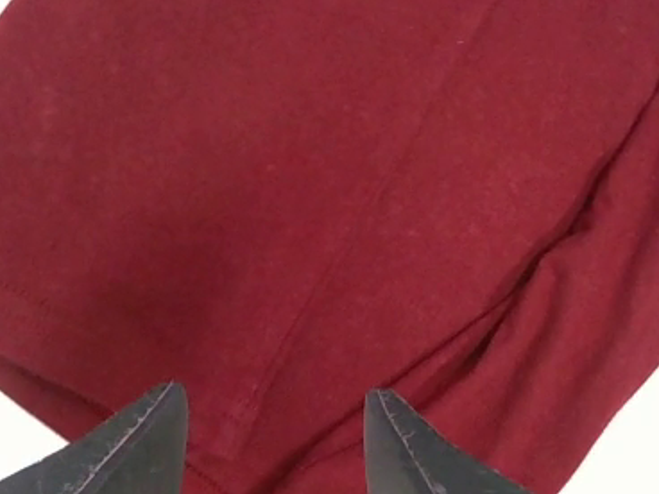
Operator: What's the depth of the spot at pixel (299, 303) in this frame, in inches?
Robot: Looks like 9.6 in.
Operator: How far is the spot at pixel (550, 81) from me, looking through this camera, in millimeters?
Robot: Approximately 265 mm.
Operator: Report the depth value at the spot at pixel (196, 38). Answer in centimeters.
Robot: About 22.9 cm from the camera.
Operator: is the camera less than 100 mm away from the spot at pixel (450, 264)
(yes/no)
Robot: no
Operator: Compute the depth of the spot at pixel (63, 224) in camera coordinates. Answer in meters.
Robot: Estimated at 0.221 m.
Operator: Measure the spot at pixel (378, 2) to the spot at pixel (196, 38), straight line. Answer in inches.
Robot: Roughly 2.5 in.
